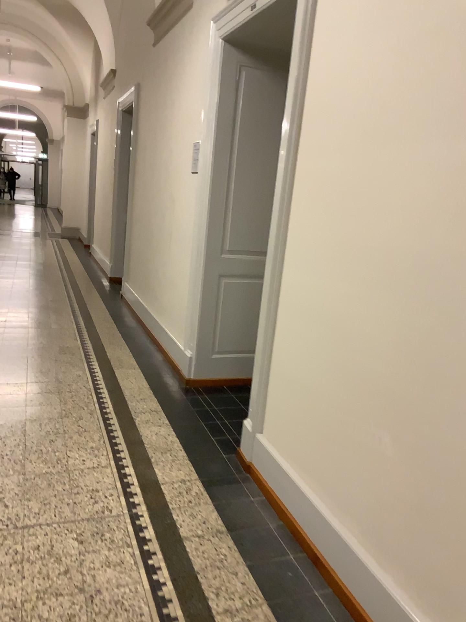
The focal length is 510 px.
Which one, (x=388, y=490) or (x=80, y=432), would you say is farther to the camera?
(x=80, y=432)

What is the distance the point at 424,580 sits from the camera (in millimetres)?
1532

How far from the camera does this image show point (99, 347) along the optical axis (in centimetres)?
443

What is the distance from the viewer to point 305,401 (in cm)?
224

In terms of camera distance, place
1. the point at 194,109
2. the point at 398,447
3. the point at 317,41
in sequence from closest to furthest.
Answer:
1. the point at 398,447
2. the point at 317,41
3. the point at 194,109

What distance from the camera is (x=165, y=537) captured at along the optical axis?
2.08m

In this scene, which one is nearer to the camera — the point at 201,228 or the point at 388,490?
the point at 388,490

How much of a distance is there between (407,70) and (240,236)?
205cm

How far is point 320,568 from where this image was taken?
199 cm

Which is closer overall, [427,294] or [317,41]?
[427,294]

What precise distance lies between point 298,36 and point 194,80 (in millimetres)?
1775

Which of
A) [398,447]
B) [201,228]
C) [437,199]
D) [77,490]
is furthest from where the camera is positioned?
[201,228]

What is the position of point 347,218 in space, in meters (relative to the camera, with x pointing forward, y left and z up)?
(1.98, -0.44, 0.33)

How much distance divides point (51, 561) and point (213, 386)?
1.98 metres

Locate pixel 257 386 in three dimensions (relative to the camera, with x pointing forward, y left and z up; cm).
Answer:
(264, -13, -42)

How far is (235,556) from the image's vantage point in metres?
2.02

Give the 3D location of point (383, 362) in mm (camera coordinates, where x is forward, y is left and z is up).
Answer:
(1747, -514, -196)

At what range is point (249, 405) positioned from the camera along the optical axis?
2730mm

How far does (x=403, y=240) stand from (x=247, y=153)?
6.74 feet

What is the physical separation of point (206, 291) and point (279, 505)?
162cm

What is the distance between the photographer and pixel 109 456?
2.65m

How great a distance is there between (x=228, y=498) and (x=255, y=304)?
1.70 m

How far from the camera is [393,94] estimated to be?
1.72 meters
